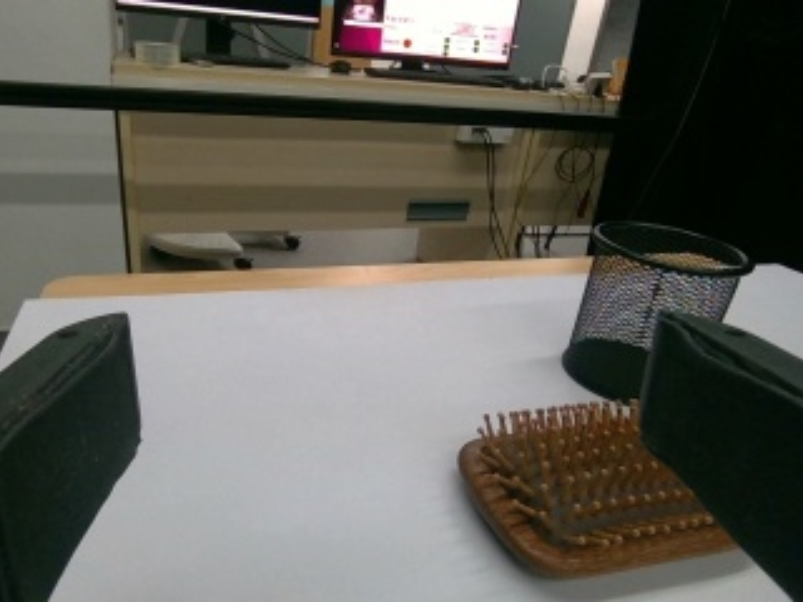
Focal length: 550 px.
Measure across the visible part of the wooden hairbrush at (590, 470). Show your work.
Real span ≈ 8.1 cm
Edges: (579, 405), (608, 571)
Span in pixels = √((608 − 579)² + (571 − 405)²) = 169 px
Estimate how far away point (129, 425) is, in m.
0.09
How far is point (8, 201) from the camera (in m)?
1.29
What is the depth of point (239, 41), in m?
1.89
